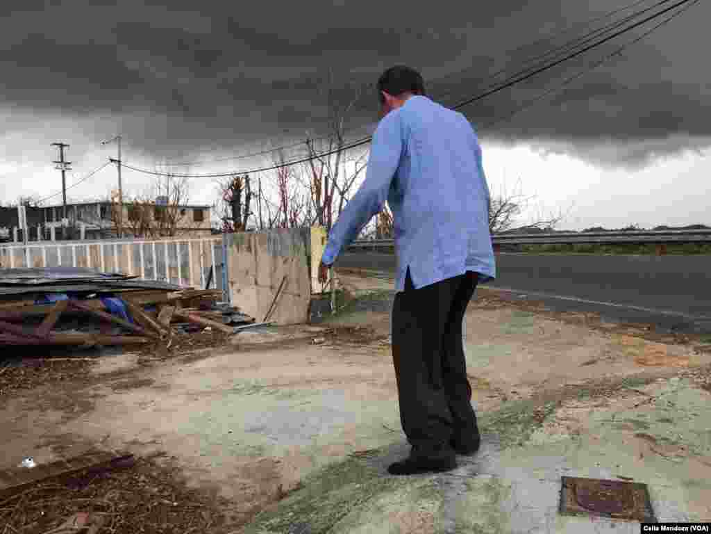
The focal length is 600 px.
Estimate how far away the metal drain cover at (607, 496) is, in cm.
213.1
